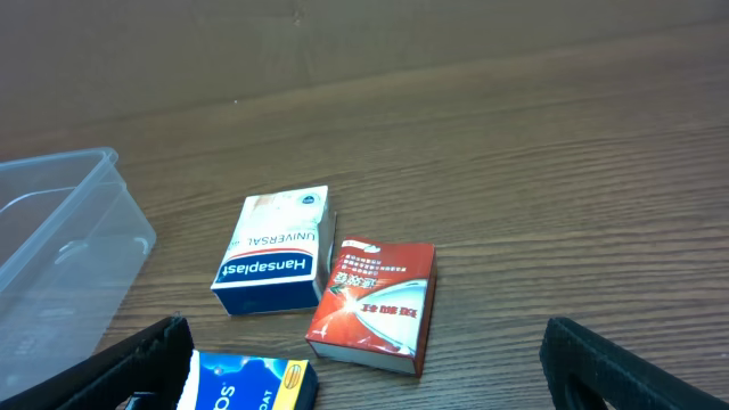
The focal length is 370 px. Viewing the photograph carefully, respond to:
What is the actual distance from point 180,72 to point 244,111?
0.13 m

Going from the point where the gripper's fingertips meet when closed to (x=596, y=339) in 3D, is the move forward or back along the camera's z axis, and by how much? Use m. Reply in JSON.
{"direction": "back", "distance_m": 0.018}

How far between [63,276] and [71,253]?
0.66 inches

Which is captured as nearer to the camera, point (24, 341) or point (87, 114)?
point (24, 341)

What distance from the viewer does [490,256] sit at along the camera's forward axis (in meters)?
0.29

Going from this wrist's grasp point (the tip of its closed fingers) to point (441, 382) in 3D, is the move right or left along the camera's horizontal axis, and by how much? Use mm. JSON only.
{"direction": "right", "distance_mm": 50}

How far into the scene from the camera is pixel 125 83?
0.61 meters

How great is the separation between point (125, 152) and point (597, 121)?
0.62 meters

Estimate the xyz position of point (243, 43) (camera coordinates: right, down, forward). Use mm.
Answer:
(-182, -247, 568)

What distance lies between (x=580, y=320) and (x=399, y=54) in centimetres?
46.3

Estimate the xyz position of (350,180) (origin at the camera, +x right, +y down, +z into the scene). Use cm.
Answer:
(-1.2, -2.5, 39.7)

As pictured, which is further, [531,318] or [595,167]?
[595,167]

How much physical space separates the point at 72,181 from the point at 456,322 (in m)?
0.35

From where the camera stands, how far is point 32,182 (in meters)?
0.33

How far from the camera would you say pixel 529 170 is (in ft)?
1.18

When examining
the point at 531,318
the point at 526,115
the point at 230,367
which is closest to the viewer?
the point at 230,367

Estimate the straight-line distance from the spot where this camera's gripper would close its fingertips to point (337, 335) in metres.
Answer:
0.14

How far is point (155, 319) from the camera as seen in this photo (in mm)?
300

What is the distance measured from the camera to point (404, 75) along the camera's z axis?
57.4 cm

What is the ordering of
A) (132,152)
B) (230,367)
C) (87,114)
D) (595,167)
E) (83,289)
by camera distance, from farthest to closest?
(87,114)
(132,152)
(595,167)
(83,289)
(230,367)

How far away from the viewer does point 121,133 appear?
0.59 metres

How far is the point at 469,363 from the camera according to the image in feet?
0.76

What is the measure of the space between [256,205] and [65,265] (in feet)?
0.47

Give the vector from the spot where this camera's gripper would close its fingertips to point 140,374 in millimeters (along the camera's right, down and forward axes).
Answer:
(-46, 1, -18)

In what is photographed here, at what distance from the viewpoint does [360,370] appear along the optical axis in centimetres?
24.1

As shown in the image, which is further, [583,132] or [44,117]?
[44,117]

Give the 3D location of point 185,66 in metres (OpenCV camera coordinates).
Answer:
(-0.283, -0.220, 0.591)
